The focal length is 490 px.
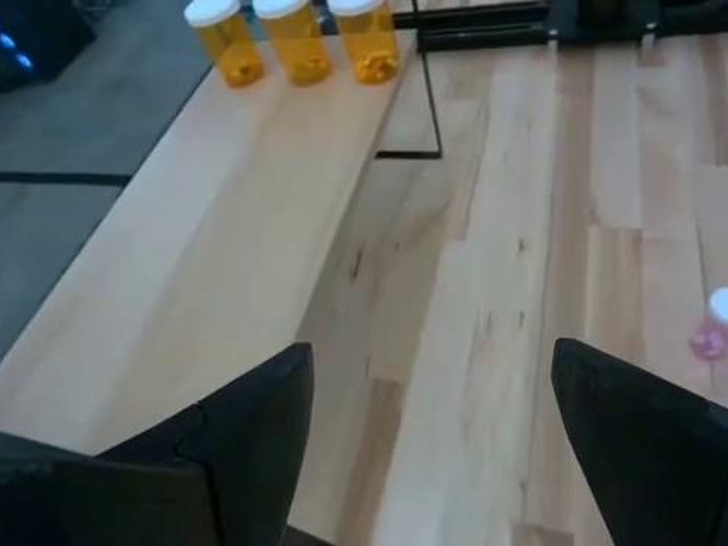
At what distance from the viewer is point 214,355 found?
0.281 m

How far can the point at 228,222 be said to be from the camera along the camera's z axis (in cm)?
34.4

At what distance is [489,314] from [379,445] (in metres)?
0.141

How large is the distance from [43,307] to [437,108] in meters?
0.457

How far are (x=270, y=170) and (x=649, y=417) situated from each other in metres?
0.329

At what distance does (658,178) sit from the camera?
45.1 cm

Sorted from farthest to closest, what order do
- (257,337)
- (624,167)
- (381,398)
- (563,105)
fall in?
(563,105)
(624,167)
(381,398)
(257,337)

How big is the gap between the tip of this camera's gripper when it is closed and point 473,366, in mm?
297

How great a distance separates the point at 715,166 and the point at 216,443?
0.530 m

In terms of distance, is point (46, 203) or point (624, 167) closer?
point (624, 167)

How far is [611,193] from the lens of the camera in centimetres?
45.5

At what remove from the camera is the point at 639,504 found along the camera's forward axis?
0.074m

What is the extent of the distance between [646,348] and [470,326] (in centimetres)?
13.5

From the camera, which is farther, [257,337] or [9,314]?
[9,314]

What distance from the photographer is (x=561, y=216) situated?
1.493ft

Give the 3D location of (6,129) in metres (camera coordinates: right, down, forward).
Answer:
(-1.918, -0.771, 2.718)

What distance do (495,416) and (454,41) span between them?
50.8 centimetres

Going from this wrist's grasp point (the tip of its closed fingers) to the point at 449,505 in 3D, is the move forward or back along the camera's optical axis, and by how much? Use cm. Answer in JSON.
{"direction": "forward", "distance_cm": 22.8}

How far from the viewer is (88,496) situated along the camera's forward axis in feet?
0.129

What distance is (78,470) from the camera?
0.126 feet

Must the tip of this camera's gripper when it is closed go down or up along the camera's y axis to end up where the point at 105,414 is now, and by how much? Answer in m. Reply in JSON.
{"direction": "down", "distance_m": 0.058}

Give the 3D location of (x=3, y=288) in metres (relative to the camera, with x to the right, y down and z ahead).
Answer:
(-1.390, 0.062, 1.948)

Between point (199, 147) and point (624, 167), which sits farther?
point (624, 167)

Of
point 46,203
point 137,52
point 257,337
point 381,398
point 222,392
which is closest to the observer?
point 222,392

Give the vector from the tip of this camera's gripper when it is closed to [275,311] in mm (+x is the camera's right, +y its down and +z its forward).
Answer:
(-66, 2, 179)

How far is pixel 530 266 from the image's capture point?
43.2cm

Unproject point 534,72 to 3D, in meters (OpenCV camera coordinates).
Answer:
(0.208, -0.244, 0.588)
